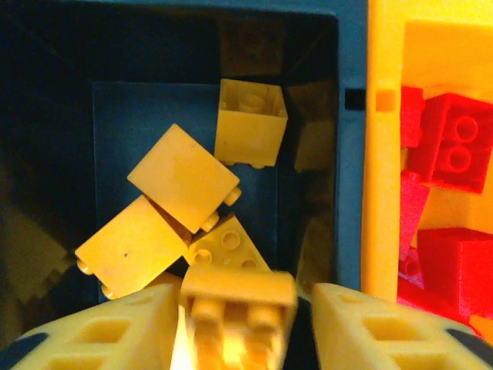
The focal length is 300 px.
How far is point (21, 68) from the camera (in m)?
0.100
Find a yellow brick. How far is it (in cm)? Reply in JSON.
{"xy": [226, 247], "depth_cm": 14.6}
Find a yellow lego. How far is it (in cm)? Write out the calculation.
Location: (252, 116)
Edge pixels: (247, 162), (255, 83)
Size in the image = sqrt((255 - 247)^2 + (162 - 83)^2) = 79 px
True size: about 3.9 cm
Depth = focal length * true size / size in the image = 300 * 3.9 / 79 = 14.8 cm
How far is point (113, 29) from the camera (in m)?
0.100
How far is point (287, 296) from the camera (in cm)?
9.2
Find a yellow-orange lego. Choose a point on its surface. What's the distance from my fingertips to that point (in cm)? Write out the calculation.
Where the fingertips would meet: at (244, 300), depth: about 9.3 cm
Yellow-orange lego: at (137, 244), depth: about 13.2 cm
Ahead = object depth - fingertip depth = 13.2 - 9.3 = 3.9 cm
Right of the fingertips: about -4.6 cm
Down from the fingertips: about -1.0 cm
Total distance = sqrt(ahead^2 + right^2 + down^2) = sqrt(3.9^2 + (-4.6)^2 + (-1.0)^2) = 6.1 cm
